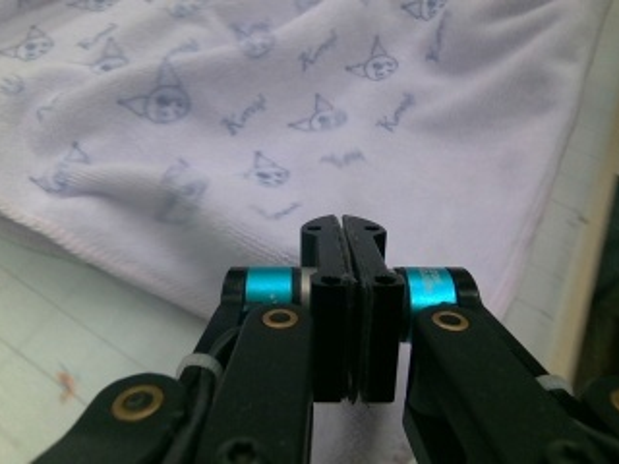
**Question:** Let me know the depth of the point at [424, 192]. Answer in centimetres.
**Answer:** roughly 18.9 cm

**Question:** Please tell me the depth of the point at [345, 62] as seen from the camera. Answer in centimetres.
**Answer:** roughly 22.1 cm

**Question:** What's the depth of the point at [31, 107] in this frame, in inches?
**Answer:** roughly 7.7 in

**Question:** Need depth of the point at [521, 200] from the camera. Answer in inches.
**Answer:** roughly 7.5 in

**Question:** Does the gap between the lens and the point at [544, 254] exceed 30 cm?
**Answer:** nope

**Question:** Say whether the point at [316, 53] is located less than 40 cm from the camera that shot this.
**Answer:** yep

